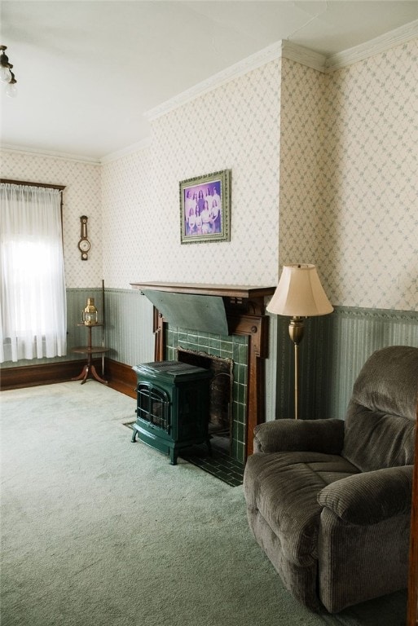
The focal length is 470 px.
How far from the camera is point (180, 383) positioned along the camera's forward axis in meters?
3.36

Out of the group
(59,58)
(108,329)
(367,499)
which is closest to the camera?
(367,499)

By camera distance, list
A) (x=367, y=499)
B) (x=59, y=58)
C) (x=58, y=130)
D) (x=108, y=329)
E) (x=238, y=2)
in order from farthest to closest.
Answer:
(x=108, y=329) → (x=58, y=130) → (x=59, y=58) → (x=238, y=2) → (x=367, y=499)

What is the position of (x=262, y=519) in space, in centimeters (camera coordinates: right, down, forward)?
(26, 98, 224)

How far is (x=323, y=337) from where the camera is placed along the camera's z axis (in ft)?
11.0

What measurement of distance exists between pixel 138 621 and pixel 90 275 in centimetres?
483

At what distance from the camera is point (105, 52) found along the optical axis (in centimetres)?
309

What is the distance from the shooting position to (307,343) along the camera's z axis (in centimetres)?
330

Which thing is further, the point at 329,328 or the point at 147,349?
the point at 147,349

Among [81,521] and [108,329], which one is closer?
[81,521]

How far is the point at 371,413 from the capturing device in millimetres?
2514

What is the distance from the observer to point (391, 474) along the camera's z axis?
1.93 meters

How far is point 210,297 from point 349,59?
1.80 metres

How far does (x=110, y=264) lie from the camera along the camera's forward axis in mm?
6109

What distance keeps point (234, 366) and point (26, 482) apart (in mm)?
1611

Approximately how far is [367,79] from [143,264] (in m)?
3.12

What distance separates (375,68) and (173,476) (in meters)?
2.93

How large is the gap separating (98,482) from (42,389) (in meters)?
2.74

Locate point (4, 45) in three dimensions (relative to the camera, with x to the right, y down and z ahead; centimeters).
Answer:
(-128, -168, 296)

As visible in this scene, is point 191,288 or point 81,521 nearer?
point 81,521

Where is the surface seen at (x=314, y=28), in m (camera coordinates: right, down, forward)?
(0.62, -1.67, 2.77)

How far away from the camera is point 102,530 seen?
2.53 meters

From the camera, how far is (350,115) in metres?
3.09
